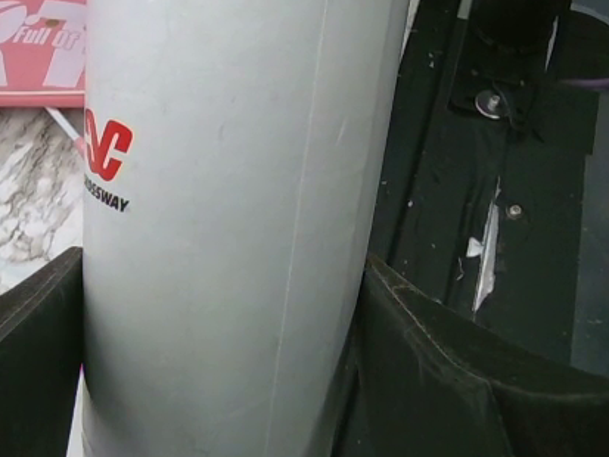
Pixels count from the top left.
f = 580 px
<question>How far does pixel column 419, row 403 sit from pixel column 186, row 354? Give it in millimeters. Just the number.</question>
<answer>43</answer>
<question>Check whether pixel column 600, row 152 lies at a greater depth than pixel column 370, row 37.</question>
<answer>yes</answer>
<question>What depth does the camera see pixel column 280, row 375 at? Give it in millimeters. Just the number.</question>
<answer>114</answer>
